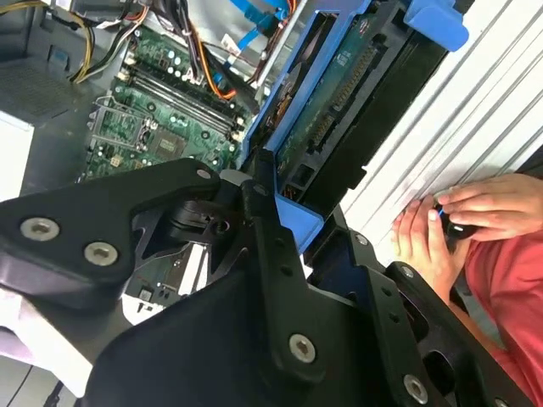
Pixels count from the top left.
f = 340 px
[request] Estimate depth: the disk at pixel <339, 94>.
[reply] Maybe 11 centimeters.
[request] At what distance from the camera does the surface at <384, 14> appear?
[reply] About 10 centimeters.
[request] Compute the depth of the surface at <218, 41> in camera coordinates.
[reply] The camera is 40 centimeters from the surface at <218, 41>.
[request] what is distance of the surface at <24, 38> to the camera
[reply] It's roughly 39 centimeters from the lens.
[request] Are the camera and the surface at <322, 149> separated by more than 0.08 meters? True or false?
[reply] True.
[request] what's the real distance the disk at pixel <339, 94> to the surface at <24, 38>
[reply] Close to 44 centimeters.
